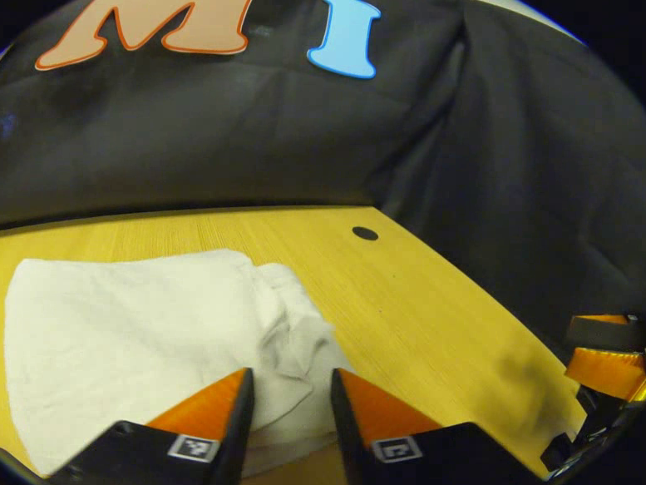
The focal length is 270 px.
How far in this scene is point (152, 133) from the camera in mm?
332

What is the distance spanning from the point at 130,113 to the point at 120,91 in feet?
0.167

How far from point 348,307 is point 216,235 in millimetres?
245

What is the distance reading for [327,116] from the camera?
486 millimetres

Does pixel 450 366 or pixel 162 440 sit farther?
pixel 450 366

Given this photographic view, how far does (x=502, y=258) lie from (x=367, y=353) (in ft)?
2.238

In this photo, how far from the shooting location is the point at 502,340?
1.129 ft

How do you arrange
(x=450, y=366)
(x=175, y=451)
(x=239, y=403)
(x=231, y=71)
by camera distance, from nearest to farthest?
(x=175, y=451)
(x=239, y=403)
(x=450, y=366)
(x=231, y=71)

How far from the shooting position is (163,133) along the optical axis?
0.343 metres

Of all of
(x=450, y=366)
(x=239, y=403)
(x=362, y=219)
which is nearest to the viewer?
(x=239, y=403)

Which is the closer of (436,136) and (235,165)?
(235,165)

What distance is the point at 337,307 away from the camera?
1.065ft

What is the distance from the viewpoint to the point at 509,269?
694 mm

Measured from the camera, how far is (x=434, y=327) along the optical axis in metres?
0.336

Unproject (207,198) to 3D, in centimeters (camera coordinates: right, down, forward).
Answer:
(-21.6, -9.9, 46.5)

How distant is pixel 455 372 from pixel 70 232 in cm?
64.1

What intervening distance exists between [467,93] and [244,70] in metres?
0.658

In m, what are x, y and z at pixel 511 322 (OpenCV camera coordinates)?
(0.376, 0.164, 0.404)

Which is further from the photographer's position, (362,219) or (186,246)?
(362,219)

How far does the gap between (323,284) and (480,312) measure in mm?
296

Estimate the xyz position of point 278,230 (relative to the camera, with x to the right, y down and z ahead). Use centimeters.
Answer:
(-8.0, -2.6, 47.2)

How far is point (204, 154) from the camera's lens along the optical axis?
40.7cm

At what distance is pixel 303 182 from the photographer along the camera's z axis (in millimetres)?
554
